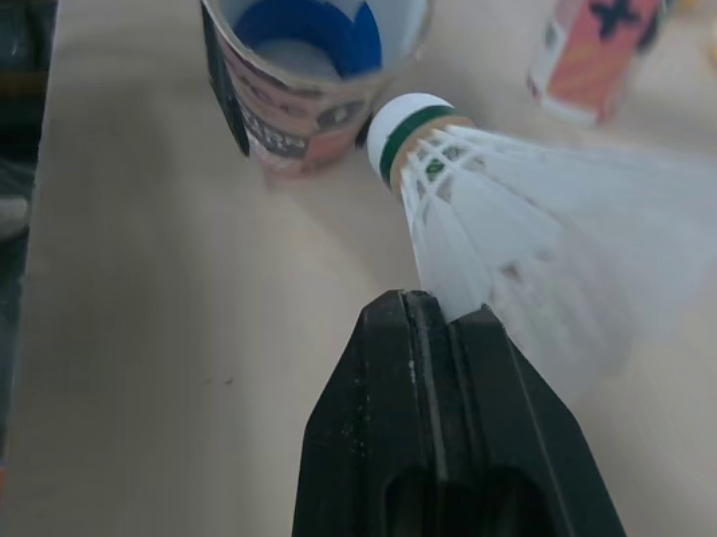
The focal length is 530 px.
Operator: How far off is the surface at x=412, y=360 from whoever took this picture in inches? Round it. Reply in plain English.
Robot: I'd estimate 3 inches.
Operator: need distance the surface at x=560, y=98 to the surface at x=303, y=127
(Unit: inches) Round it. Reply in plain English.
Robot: They're about 8 inches apart.
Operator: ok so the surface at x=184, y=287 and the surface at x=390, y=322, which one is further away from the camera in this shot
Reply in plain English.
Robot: The surface at x=184, y=287, it's more distant.
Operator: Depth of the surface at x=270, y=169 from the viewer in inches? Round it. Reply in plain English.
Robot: Depth: 11 inches.
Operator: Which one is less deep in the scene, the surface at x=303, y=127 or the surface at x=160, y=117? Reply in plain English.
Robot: The surface at x=303, y=127, it seems.
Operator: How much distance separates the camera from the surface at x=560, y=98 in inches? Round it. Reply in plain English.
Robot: Around 13 inches.
